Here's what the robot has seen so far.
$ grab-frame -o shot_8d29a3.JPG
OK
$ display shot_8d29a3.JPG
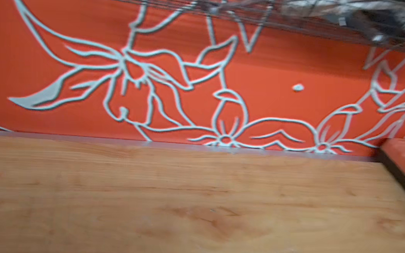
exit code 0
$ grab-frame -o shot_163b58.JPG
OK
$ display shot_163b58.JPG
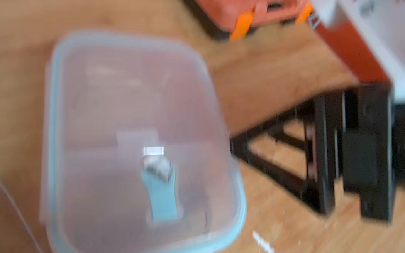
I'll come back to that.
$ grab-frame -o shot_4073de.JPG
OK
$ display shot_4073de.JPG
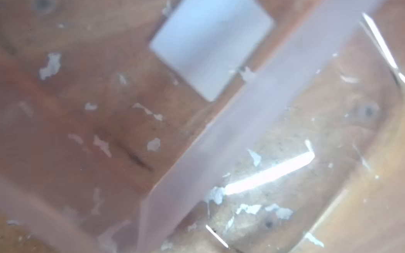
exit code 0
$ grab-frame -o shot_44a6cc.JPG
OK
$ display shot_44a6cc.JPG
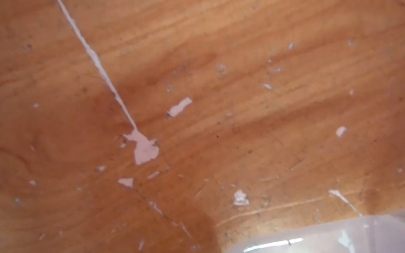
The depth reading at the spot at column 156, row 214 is 10.3 centimeters.
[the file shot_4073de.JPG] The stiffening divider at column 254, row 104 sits 12.6 centimeters from the camera.
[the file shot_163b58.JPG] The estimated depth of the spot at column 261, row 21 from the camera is 42.2 centimeters.
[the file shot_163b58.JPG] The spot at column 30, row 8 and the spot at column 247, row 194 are 33.1 centimeters apart.
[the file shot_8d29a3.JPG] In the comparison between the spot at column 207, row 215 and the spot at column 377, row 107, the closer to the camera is the spot at column 207, row 215.
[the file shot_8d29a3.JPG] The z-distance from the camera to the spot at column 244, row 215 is 41.5 centimeters.
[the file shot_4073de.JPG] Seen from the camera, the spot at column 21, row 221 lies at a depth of 10.7 centimeters.
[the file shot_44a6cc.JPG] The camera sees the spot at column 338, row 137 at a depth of 10.9 centimeters.
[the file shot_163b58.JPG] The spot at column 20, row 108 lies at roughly 25.5 centimeters from the camera.
